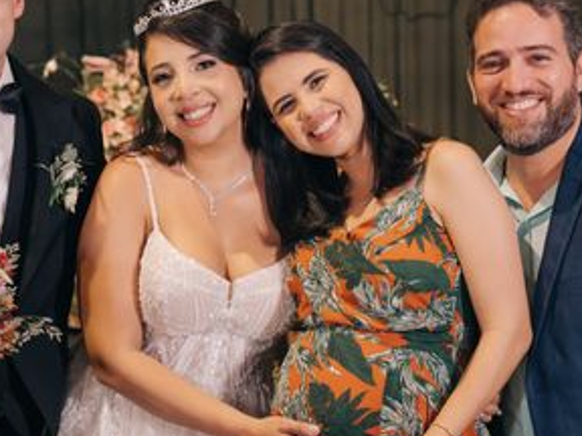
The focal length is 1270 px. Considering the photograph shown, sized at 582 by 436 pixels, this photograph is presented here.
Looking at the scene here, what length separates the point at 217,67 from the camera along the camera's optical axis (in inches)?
101

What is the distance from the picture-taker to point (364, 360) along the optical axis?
2367 millimetres

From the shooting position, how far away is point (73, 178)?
2.43 m

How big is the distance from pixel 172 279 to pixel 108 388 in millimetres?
289

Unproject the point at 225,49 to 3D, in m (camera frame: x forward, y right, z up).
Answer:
(2.56, -0.13, 0.34)

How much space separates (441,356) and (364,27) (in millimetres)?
4176

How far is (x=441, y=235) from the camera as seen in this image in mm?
2386

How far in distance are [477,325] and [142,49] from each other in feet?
2.90

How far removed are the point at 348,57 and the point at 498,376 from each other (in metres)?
0.68

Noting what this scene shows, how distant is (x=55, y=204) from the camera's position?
245 centimetres

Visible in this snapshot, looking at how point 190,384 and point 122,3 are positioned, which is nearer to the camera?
point 190,384

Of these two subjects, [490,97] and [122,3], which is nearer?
[490,97]

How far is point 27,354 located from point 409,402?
2.41 feet

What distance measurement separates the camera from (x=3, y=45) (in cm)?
247

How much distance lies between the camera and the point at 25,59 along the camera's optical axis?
226 inches

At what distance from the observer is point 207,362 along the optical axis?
99.5 inches

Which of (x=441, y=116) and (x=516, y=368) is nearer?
(x=516, y=368)

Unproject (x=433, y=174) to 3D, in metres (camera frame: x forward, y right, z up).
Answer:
(2.41, 0.27, 0.08)

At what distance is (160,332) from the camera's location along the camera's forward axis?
2.54m

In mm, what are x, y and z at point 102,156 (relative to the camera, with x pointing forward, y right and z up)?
(2652, -398, 130)

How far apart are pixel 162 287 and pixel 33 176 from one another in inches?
13.2
